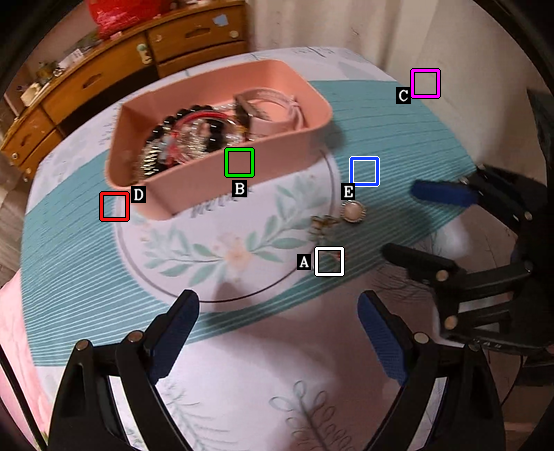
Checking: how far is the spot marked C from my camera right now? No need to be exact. Roughly 21 centimetres from the viewpoint.
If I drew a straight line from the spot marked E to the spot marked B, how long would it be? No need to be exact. Somewhere around 11 centimetres.
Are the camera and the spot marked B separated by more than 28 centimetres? no
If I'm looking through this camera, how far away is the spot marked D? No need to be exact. I'd say 16 centimetres.
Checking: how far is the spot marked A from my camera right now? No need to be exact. Roughly 14 centimetres from the viewpoint.
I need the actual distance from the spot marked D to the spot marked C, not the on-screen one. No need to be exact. Close to 44 centimetres.
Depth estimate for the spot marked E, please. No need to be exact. Depth: 17 centimetres.
